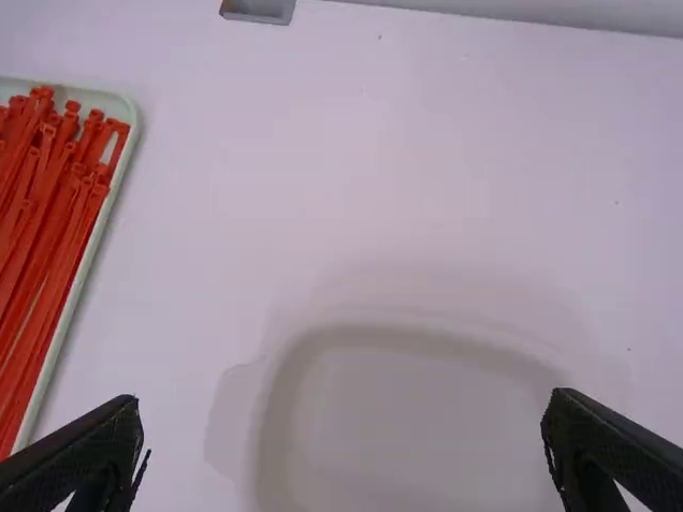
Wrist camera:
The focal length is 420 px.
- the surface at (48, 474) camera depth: 6.6 centimeters
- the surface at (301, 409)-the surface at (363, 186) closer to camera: the surface at (301, 409)
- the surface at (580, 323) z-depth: 28.1 centimeters
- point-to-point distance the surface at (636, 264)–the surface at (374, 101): 22.8 centimeters
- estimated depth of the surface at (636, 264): 29.2 centimeters
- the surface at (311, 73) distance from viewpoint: 35.0 centimeters
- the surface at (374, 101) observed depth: 34.0 centimeters
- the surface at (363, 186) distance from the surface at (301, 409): 16.4 centimeters
